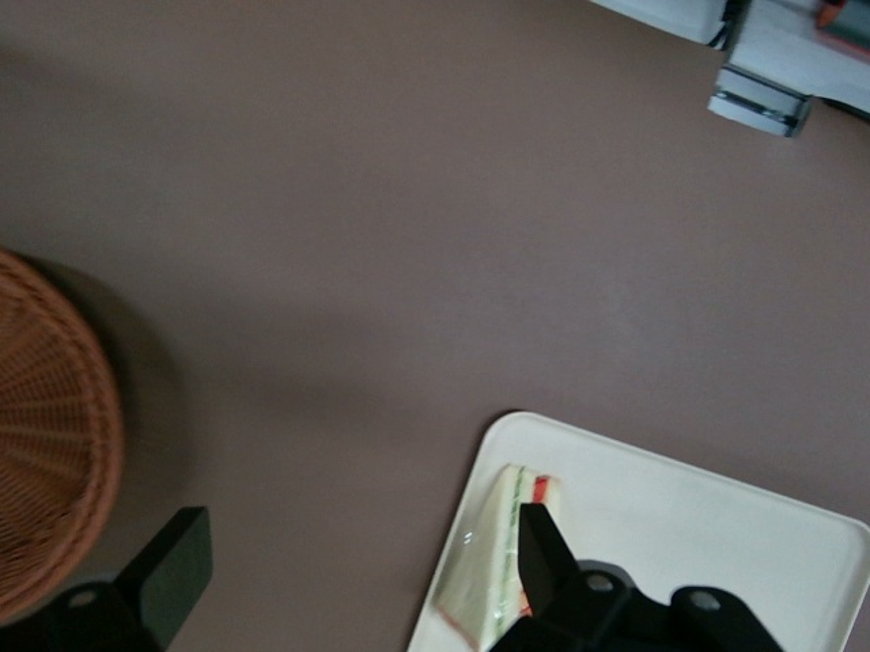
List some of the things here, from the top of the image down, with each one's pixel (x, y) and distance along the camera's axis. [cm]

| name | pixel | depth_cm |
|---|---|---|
| brown wicker basket | [61, 440] | 40.9 |
| white rectangular tray | [804, 569] | 47.3 |

